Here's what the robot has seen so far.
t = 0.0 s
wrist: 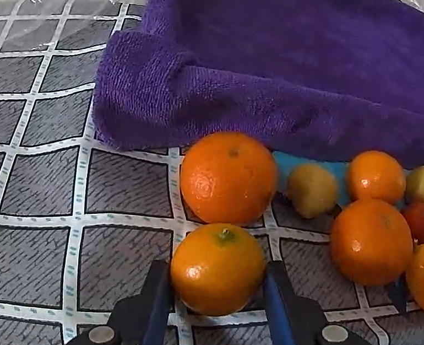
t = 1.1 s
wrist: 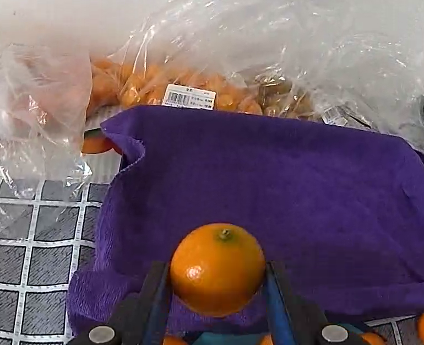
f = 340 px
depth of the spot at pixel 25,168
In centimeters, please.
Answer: 27.5
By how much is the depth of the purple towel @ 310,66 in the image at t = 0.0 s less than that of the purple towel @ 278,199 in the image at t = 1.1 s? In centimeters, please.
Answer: 9.3
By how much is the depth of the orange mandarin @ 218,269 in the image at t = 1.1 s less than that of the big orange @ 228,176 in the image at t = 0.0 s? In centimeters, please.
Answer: 2.8
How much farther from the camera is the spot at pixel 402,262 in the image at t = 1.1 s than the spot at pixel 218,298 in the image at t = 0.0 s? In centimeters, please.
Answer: 17.6
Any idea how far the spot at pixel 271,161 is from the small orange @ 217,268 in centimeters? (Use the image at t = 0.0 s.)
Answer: 5.7
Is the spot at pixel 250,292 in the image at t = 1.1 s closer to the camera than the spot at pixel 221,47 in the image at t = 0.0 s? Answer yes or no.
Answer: yes
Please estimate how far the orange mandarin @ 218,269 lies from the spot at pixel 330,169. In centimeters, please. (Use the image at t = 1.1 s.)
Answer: 29.2
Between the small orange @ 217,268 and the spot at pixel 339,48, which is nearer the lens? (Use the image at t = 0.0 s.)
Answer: small orange @ 217,268
